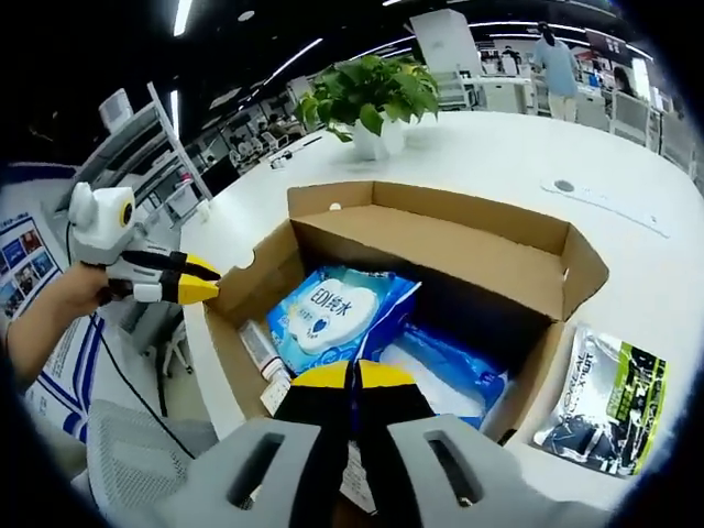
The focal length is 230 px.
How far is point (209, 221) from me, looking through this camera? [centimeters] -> Maybe 87.2 centimeters.
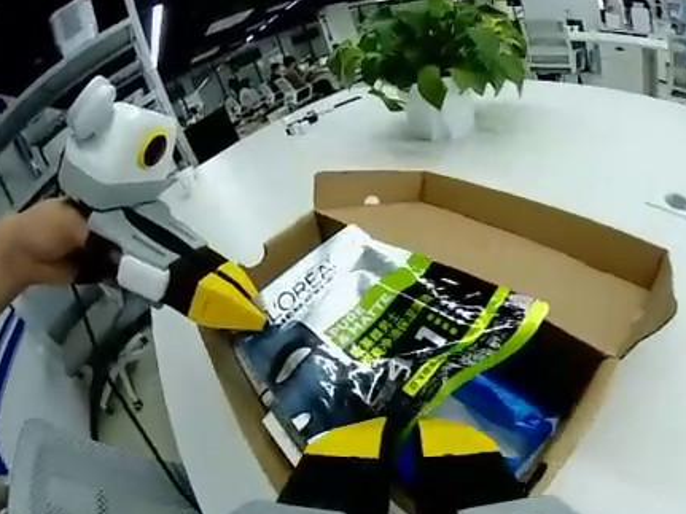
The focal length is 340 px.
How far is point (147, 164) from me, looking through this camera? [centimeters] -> Maybe 18.7 centimeters.
